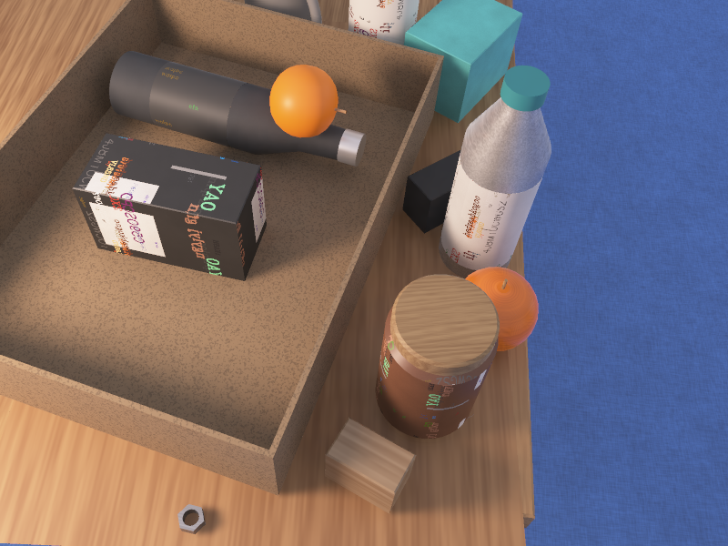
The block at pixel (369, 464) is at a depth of 47 centimeters.
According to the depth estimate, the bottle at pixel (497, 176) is 50 centimeters from the camera.
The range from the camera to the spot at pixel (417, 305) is 46 centimeters.
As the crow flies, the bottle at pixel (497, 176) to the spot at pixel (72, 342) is 34 centimeters.
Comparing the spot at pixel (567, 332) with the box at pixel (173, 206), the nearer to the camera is the box at pixel (173, 206).
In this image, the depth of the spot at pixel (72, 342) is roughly 55 centimeters.
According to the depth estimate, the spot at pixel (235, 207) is 54 centimeters from the camera.
